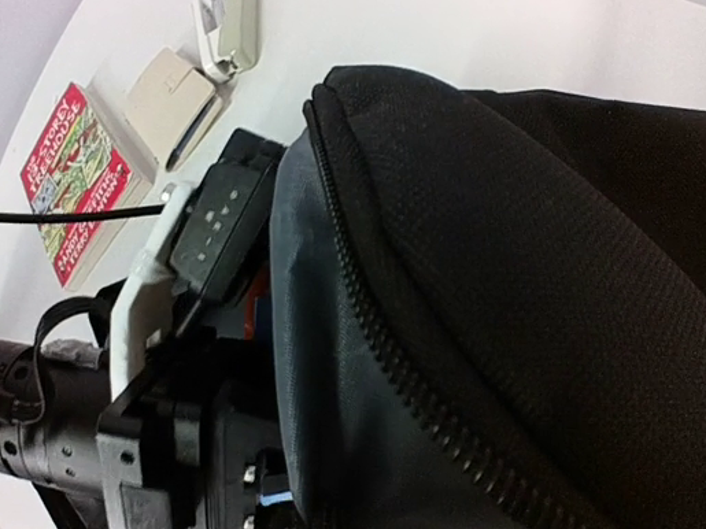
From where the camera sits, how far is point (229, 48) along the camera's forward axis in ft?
1.11

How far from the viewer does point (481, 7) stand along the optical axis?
29.2cm

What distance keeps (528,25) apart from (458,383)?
29.4cm

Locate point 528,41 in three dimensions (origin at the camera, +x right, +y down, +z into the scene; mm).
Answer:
(117, -147, 275)

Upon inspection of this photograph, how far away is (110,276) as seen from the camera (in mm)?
367

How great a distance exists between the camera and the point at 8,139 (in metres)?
0.53

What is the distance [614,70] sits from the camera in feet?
0.82

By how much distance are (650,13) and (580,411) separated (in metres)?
0.32

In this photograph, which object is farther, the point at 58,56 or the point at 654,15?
the point at 58,56

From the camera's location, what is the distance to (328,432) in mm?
94

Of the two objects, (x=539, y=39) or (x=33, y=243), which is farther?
(x=33, y=243)

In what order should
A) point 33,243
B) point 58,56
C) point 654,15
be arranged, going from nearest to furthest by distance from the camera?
1. point 654,15
2. point 33,243
3. point 58,56

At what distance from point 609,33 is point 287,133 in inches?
9.24

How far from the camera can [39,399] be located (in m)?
0.14

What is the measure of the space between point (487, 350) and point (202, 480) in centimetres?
9.7

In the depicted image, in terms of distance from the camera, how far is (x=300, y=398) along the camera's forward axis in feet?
0.30

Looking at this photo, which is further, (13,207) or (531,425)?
(13,207)

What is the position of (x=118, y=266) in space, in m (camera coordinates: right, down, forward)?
(-0.197, 0.001, 0.365)

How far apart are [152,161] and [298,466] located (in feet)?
1.17

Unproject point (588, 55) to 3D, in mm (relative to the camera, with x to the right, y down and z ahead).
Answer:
(152, -134, 258)

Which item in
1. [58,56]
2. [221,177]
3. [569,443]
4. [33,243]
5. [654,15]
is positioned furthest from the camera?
[58,56]

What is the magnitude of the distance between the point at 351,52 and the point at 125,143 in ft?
0.72

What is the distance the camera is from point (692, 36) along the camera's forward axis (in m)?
0.23
